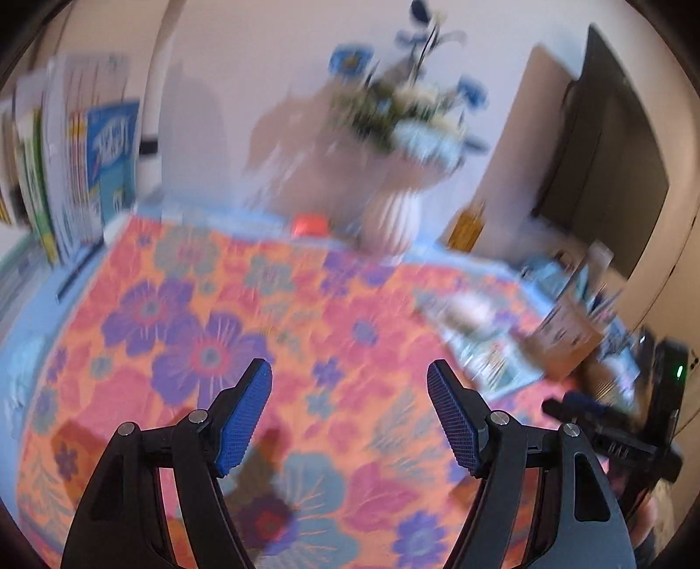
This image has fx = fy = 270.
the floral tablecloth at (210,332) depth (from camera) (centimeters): 23
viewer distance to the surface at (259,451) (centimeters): 17
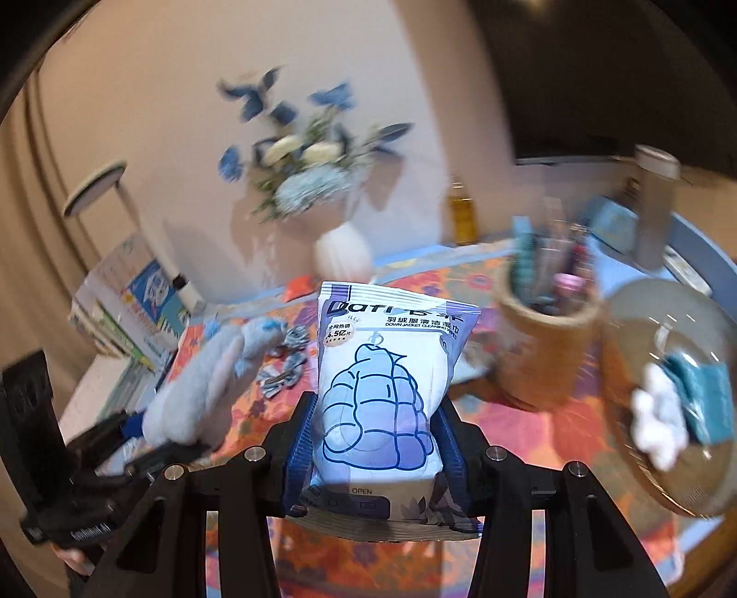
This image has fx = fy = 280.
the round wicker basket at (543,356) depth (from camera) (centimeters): 18
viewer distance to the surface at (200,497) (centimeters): 6
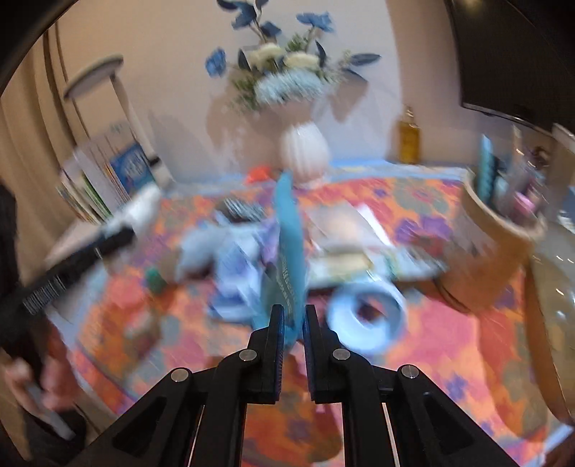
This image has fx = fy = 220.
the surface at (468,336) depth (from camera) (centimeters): 16
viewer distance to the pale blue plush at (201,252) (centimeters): 26
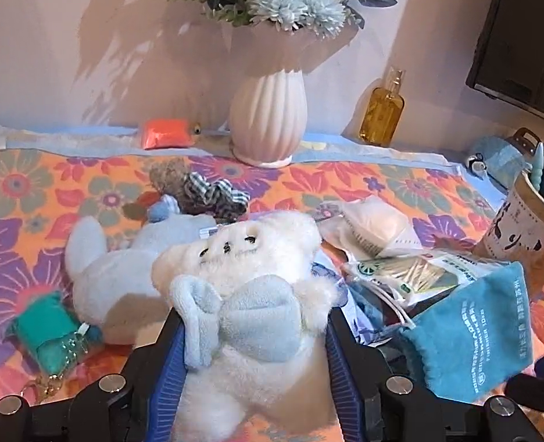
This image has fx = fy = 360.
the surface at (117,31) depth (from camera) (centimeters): 38
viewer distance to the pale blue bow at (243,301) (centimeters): 11
